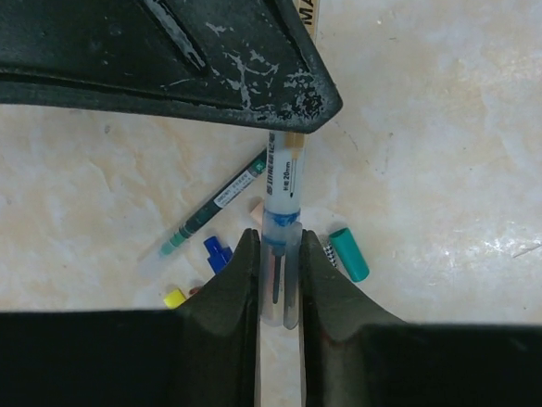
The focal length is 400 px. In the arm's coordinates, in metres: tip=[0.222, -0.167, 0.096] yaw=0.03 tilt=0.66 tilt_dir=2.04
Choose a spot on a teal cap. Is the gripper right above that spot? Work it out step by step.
Teal cap: pixel (349, 254)
Where the gripper would land: (331, 183)
Error right in the picture ≈ 0.014 m
Error up in the picture ≈ -0.038 m
Picture right, in the arm's axes = (cos(yaw), sin(yaw)) = (cos(0.03), sin(0.03)) = (1.000, 0.030)
Picture up, in the arm's axes = (-sin(yaw), cos(yaw)) = (-0.030, 1.000)
Move = error right × picture right + error up × picture up = 0.014 × (1.000, 0.030) + (-0.038) × (-0.030, 1.000) = (0.015, -0.038) m
New position = tip + move = (0.222, -0.167) + (0.015, -0.038) = (0.237, -0.205) m
Distance to move = √(0.015² + (-0.038)²) = 0.041 m
Lined up (within 0.02 m)? 0.041 ≥ 0.02, so no
